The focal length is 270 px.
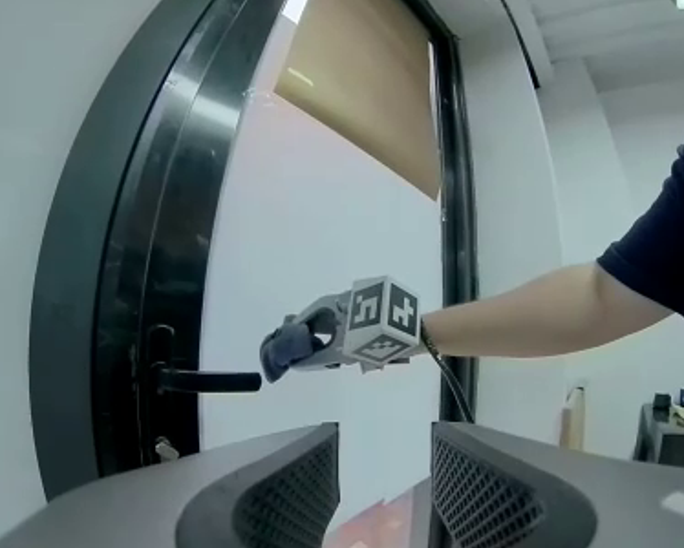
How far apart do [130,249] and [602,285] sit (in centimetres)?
52.2

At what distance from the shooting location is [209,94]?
36.3cm

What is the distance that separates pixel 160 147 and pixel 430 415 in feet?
2.846

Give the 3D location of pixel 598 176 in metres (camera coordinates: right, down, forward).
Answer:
(1.209, -0.508, 0.969)

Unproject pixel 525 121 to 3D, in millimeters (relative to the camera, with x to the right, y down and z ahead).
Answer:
(659, -588, 830)

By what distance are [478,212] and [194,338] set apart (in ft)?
3.055

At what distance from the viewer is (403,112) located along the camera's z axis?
0.740m

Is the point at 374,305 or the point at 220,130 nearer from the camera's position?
the point at 374,305

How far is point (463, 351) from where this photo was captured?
1.069ft

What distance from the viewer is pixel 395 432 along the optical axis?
0.611 m

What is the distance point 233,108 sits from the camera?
0.400 meters

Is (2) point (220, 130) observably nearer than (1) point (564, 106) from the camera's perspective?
Yes

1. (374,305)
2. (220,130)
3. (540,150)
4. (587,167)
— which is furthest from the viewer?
(587,167)

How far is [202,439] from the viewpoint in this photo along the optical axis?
0.324m

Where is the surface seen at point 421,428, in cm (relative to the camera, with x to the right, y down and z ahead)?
(21.9, 44.1, 69.1)

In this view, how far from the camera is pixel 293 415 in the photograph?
0.433m

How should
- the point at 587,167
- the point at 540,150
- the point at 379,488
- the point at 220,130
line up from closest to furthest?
the point at 220,130, the point at 379,488, the point at 540,150, the point at 587,167

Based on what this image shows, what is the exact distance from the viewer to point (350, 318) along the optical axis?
313 mm

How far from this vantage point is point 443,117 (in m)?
0.957

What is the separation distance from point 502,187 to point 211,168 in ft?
2.962

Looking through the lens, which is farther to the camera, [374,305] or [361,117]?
[361,117]

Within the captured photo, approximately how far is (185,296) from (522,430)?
37.36 inches

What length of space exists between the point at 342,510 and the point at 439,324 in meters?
0.475
